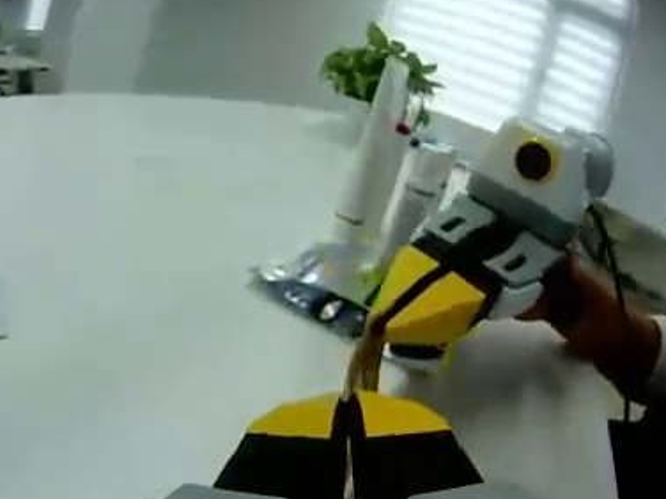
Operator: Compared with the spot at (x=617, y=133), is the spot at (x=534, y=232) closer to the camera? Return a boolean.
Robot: true
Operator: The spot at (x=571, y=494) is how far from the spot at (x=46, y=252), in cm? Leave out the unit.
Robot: 37.4
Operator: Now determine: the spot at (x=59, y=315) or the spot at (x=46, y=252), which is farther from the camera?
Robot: spot at (x=46, y=252)
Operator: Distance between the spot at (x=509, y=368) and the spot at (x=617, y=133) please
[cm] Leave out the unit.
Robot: 244.2
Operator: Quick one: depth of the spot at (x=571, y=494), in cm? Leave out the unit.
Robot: 14.7
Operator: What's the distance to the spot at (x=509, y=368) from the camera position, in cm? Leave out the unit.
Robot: 25.2
